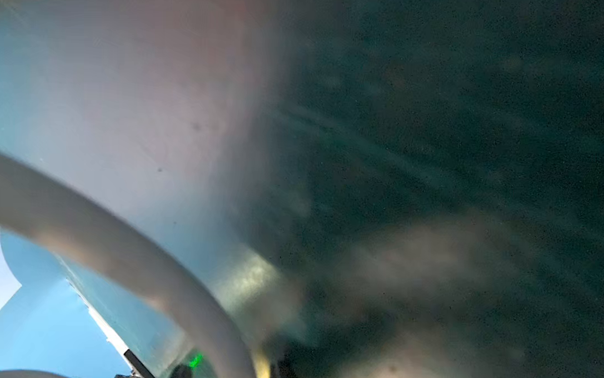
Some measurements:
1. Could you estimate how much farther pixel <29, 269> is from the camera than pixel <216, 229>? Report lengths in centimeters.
46.9 cm
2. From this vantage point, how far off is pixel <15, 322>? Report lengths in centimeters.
55.1 cm
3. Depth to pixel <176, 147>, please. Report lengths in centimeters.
6.7 cm
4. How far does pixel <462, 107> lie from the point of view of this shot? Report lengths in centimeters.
3.5 cm
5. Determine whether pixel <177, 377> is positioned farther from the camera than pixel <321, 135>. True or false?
true
